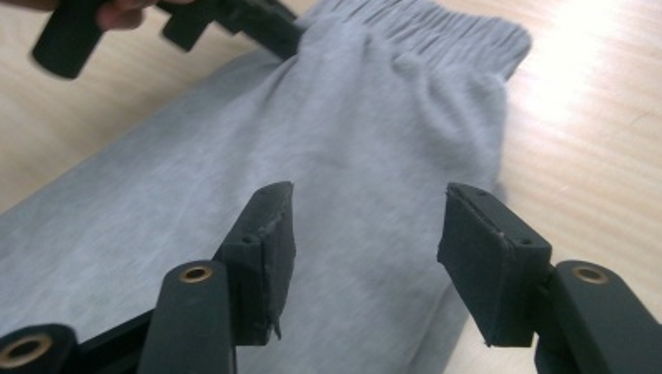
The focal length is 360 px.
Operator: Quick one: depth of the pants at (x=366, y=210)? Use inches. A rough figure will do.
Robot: 7 in.
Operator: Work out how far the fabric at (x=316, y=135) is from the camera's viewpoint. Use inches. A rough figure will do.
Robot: 7 in.
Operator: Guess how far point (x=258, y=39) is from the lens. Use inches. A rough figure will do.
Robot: 8 in.
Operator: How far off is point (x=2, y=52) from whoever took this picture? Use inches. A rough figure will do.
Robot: 11 in.
